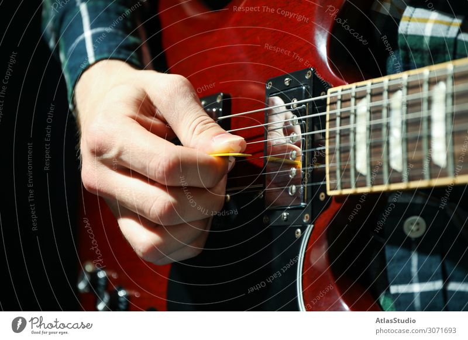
[request] wondering how long the fret wire at pixel 450,120 is
A) 153mm B) 54mm C) 258mm D) 90mm
[reply] B
[request] Where along the depth axis is the guitar pickup at pixel 294,145, counting from the camera?
A) 418mm B) 245mm
[reply] A
[request] Roughly how long would you say the guitar pickup at pixel 294,145 is?
A) 403mm B) 861mm C) 189mm D) 88mm
[reply] D
